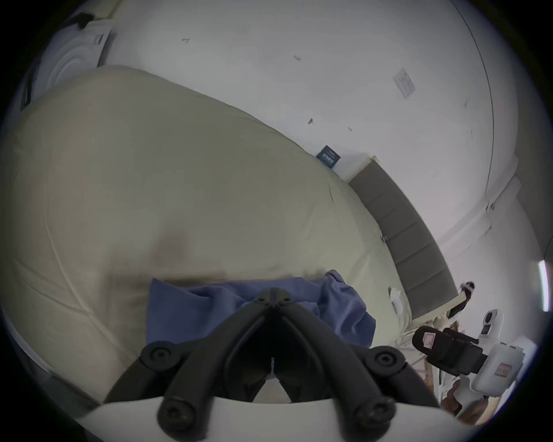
The range from the camera to pixel [312, 182] is 69 cm.
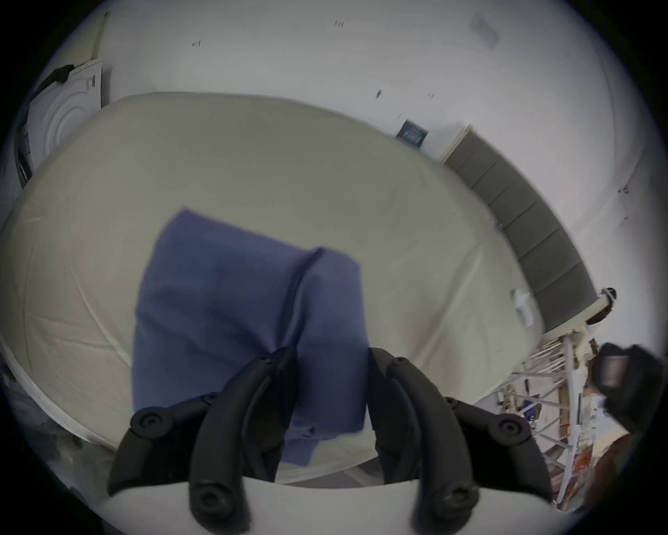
The range from the camera to pixel [494, 275] is 48 cm.
